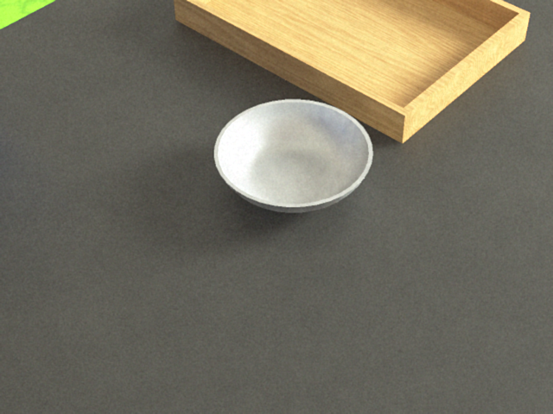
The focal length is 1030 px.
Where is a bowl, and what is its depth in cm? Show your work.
Pixel: (293, 155)
Opposite edges: (214, 156), (371, 156)
Size in pixels = 371 - 214 = 157 px
True size ≈ 11.7 cm
Distance from the camera = focal length * true size / size in pixels = 1030 * 11.7 / 157 = 76.8 cm
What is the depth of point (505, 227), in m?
0.753
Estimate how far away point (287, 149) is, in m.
0.809
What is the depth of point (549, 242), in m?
0.742
